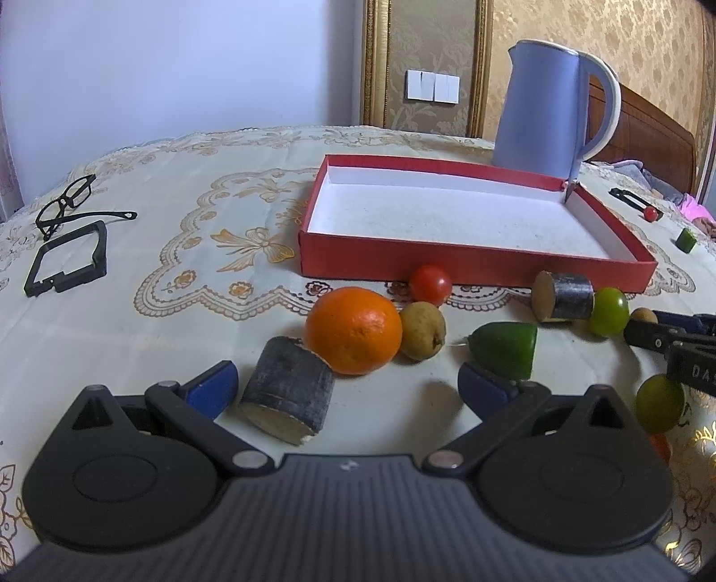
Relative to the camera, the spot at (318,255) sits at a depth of 21.5 cm.
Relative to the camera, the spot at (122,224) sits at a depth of 29.4 cm.
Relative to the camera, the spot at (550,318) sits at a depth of 18.4 cm.
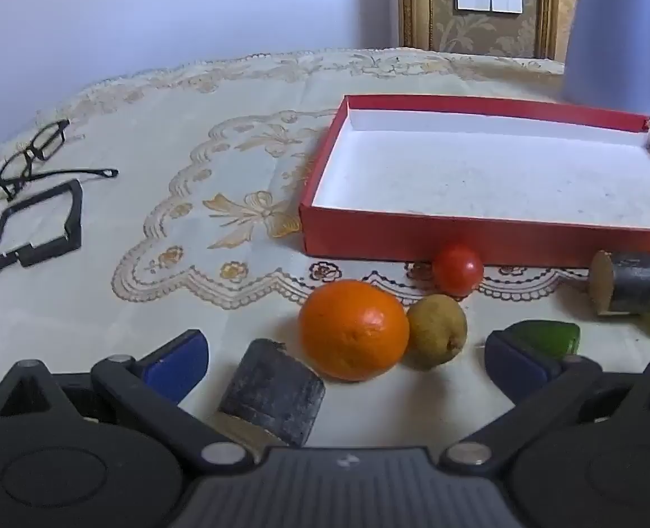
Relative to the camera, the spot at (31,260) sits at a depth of 25.2 cm.
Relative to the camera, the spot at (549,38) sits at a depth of 82.1 cm.
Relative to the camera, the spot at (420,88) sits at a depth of 46.3 cm.
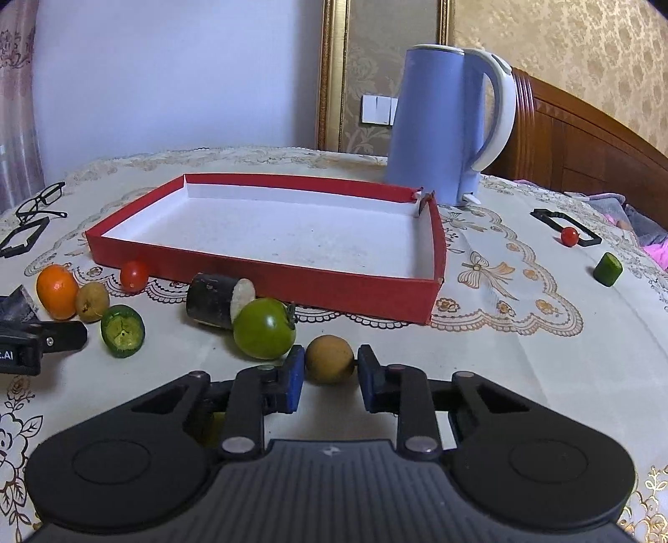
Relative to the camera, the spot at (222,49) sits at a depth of 77.4 cm.
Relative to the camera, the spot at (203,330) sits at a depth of 19.1 cm.
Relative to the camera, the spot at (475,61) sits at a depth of 30.0 cm.
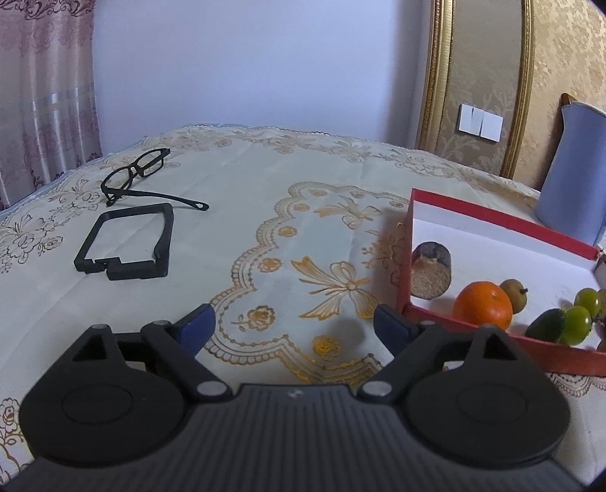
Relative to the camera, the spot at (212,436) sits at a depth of 4.4 cm.
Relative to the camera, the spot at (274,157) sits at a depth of 44.9 cm.
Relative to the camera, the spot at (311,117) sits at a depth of 86.1 cm.
